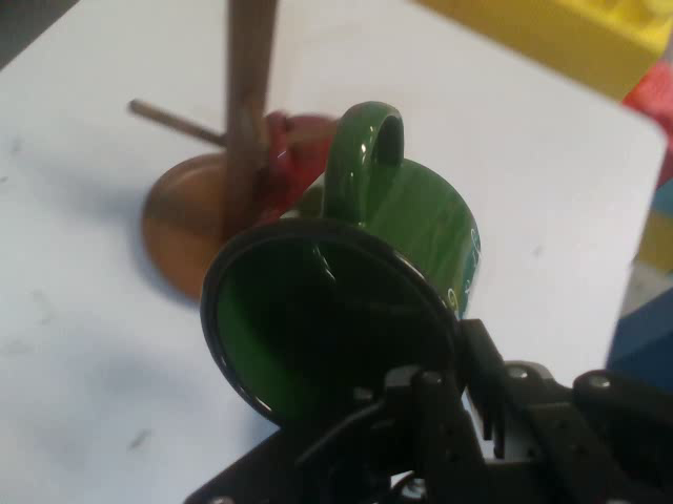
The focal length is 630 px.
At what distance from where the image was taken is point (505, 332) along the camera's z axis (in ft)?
1.82

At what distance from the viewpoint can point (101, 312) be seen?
0.49m

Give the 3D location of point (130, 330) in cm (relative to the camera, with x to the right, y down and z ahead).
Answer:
(-15.9, 6.1, 49.2)

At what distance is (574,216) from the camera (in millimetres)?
628

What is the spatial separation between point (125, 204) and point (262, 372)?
368 mm

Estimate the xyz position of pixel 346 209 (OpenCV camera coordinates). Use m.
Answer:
(0.003, -0.011, 0.174)

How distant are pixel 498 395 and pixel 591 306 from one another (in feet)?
1.60

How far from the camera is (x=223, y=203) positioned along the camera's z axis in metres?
0.49

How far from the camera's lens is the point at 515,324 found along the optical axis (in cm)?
56.1

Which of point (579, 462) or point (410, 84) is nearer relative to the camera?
point (579, 462)

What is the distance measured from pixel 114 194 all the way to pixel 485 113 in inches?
14.87

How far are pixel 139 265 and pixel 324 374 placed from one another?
33.6 centimetres

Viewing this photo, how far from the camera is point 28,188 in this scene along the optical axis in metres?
0.53

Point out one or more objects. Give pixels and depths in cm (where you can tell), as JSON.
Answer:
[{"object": "red mug", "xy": [289, 147], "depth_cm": 45.5}, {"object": "tree", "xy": [247, 117], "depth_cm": 38.4}, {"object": "green mug", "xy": [393, 225]}]

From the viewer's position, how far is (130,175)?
55.3 cm

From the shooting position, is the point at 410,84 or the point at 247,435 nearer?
the point at 247,435

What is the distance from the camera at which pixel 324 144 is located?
0.46 meters

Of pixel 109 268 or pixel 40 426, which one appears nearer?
pixel 40 426
